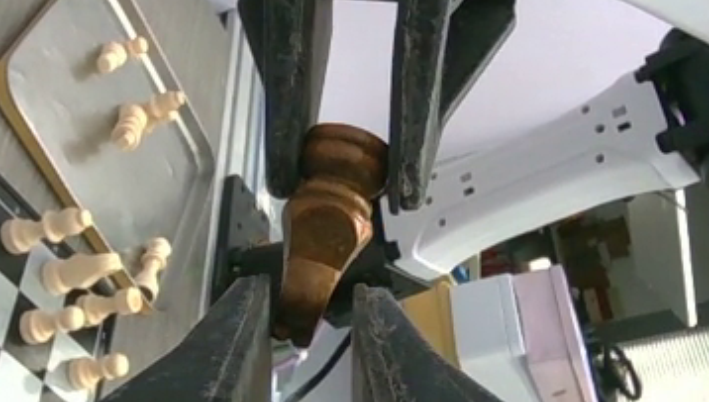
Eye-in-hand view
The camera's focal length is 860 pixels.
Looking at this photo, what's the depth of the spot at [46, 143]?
roughly 46.8 cm
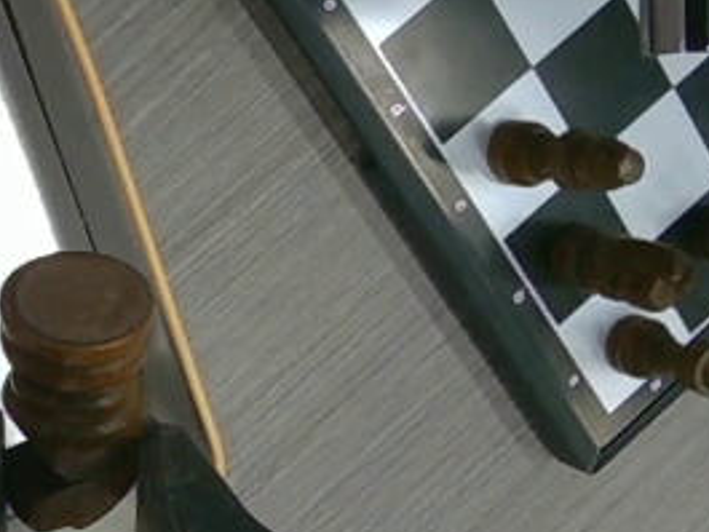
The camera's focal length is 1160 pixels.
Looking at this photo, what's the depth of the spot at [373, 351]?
roughly 32.7 cm
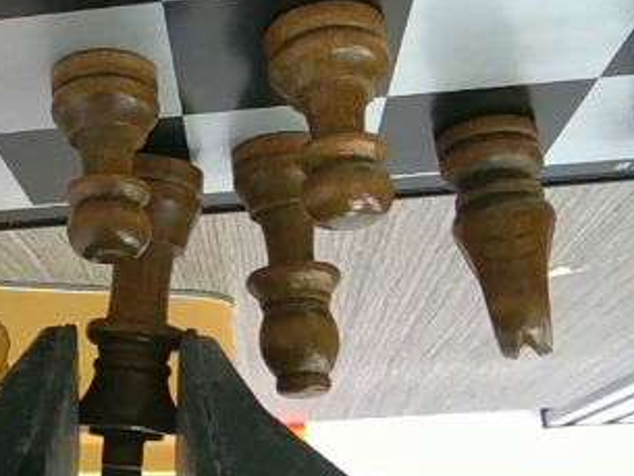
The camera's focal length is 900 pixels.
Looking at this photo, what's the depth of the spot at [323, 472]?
roughly 8.6 cm
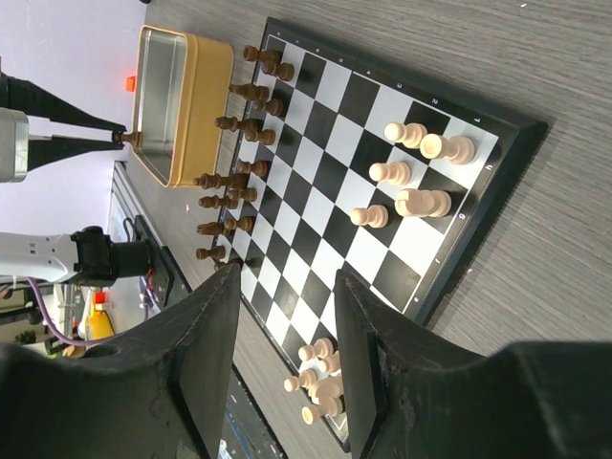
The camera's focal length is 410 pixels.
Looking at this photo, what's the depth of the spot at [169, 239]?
roughly 67.8 cm
